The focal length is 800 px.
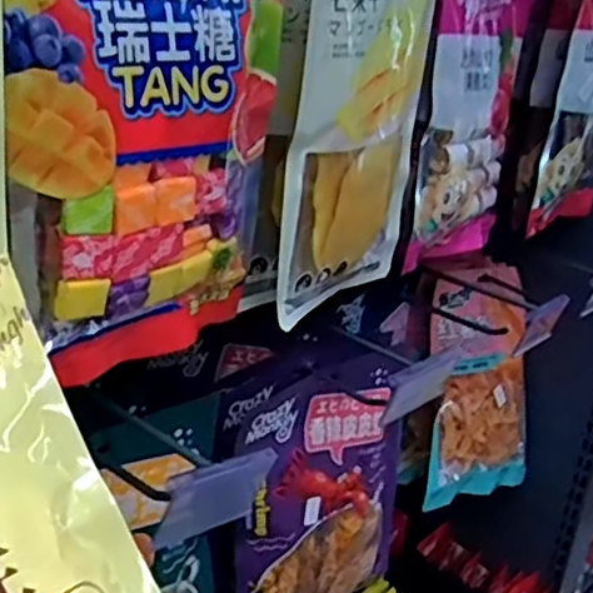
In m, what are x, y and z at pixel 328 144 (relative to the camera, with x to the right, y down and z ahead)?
(0.019, -0.090, 0.473)

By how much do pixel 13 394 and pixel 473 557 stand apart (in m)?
0.956

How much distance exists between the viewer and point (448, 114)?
613mm

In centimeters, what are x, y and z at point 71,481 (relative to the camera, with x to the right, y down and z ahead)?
(-7.7, 6.4, 27.4)

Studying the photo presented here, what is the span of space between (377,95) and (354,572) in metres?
0.440

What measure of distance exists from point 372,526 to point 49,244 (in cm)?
46.7

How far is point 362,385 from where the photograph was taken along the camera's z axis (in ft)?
2.210

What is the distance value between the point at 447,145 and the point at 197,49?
0.294 meters

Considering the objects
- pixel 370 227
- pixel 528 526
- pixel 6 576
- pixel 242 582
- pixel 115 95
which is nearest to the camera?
pixel 6 576

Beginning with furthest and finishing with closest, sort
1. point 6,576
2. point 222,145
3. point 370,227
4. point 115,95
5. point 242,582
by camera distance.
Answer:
point 242,582 → point 370,227 → point 222,145 → point 115,95 → point 6,576

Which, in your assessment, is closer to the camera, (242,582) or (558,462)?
(242,582)

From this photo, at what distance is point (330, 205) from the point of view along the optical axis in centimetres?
50.2

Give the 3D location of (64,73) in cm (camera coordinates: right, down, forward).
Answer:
(-9.5, -9.1, 33.2)

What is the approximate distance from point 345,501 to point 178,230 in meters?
0.365

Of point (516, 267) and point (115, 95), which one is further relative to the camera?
point (516, 267)

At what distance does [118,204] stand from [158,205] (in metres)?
0.022

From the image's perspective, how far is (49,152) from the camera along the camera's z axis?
0.342 metres

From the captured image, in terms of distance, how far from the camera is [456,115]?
2.029 feet

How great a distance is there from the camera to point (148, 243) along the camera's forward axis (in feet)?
1.276

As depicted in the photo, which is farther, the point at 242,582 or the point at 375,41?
the point at 242,582

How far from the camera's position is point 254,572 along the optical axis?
64.2 cm

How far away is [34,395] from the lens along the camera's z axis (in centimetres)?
27.6

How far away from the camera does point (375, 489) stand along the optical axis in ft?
2.328
